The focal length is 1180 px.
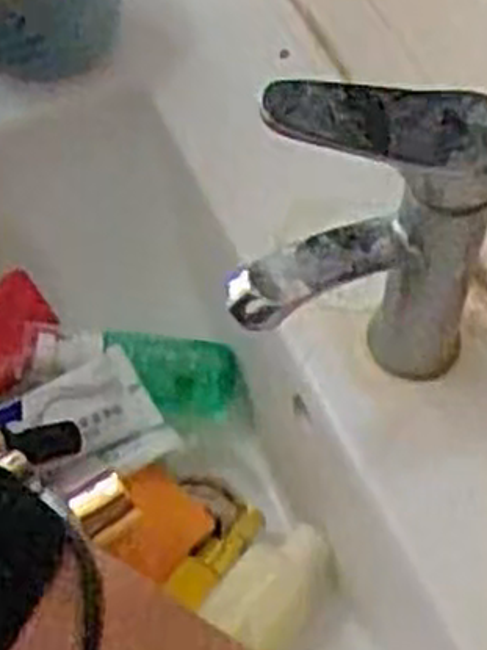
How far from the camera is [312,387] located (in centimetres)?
63.4

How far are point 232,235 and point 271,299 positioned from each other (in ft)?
0.675

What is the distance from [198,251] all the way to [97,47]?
0.133m

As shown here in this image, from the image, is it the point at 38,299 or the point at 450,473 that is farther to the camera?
the point at 38,299

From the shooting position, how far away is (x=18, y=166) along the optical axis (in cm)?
70.6

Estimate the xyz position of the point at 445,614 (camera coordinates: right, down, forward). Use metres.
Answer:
(0.104, 0.149, 0.615)

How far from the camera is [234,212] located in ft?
2.330

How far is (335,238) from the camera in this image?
1.721 ft

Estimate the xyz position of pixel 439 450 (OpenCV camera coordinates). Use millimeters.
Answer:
(101, 64, 612)

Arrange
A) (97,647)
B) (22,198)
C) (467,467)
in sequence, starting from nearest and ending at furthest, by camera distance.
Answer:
(97,647) → (467,467) → (22,198)

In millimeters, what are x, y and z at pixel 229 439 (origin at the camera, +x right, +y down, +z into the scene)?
(-9, 69, 722)

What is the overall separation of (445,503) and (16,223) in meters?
0.304

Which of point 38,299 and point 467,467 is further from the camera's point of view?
point 38,299

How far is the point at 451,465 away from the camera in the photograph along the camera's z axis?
23.82 inches

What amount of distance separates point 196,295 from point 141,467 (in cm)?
11.3

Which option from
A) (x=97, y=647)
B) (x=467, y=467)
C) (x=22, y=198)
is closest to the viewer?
(x=97, y=647)

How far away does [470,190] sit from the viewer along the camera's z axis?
489 mm

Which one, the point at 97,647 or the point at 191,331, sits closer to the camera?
the point at 97,647

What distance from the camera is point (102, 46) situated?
66.6 cm

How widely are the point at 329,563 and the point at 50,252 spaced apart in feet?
0.812

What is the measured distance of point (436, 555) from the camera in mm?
612

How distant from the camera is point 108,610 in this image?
40.8 centimetres

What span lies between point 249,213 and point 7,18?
7.10 inches
